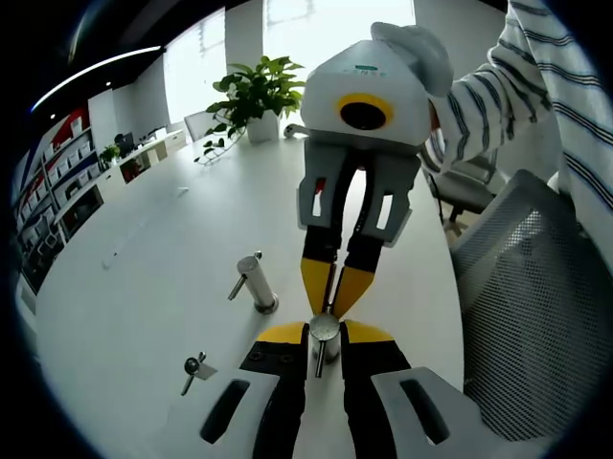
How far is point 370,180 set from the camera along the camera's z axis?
13.4cm

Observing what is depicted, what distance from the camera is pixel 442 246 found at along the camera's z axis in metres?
0.257

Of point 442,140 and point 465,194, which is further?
point 465,194

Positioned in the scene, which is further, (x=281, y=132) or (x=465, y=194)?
(x=465, y=194)

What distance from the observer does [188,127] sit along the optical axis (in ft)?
3.716

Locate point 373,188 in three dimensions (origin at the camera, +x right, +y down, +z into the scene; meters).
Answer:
(0.035, -0.030, 0.130)

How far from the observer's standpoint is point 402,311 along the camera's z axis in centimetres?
18.8

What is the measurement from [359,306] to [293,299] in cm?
6.9

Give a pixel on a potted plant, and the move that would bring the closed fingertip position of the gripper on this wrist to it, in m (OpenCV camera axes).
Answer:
(257, 91), offset (-0.238, -0.583, 0.468)

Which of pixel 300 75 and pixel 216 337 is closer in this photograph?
pixel 216 337

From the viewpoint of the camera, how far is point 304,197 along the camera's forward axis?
13.8 cm

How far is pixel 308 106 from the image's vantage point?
3.60 inches

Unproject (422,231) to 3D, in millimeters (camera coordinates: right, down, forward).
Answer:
(155, -3, 282)

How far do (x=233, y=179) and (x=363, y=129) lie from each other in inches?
17.10

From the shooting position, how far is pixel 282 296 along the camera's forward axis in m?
0.209

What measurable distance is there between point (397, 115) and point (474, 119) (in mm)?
164

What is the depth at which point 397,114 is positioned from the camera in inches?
3.18

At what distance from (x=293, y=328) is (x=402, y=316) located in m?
0.132

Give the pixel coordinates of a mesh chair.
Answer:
(517,316)
